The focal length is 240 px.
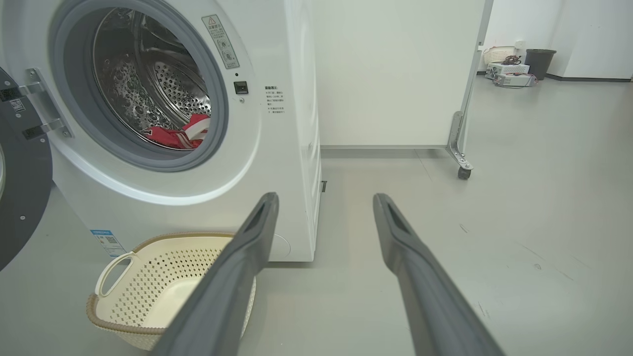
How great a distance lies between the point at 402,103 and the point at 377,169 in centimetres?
27.9

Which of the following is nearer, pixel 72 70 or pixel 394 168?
pixel 72 70

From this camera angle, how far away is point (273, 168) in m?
0.456

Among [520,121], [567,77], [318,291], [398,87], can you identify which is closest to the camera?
[318,291]

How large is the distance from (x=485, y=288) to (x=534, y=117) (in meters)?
1.446

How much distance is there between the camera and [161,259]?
1.817ft

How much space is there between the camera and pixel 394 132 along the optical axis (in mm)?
1016

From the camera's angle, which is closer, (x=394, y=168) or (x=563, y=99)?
(x=394, y=168)

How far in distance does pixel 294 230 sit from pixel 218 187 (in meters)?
0.185

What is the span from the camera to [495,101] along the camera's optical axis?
1.748m

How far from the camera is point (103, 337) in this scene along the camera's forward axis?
0.489 meters

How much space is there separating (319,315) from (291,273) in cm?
12.6

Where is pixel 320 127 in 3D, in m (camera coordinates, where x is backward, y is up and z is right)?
(-1.035, 0.207, 0.025)

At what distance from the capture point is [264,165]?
0.452 m

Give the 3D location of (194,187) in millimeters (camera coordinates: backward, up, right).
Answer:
(-509, -23, -251)

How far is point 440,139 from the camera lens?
3.325 ft

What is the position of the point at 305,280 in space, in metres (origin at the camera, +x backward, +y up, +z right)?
(-0.586, -0.250, -0.021)

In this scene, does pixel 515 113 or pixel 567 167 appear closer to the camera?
pixel 567 167

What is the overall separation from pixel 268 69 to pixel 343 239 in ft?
1.637

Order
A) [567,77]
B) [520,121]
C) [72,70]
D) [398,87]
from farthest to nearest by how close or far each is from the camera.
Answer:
[567,77], [520,121], [398,87], [72,70]

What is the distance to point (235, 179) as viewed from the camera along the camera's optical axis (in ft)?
1.592

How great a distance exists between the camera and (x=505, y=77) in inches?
85.69

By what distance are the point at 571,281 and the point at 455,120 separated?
0.631m
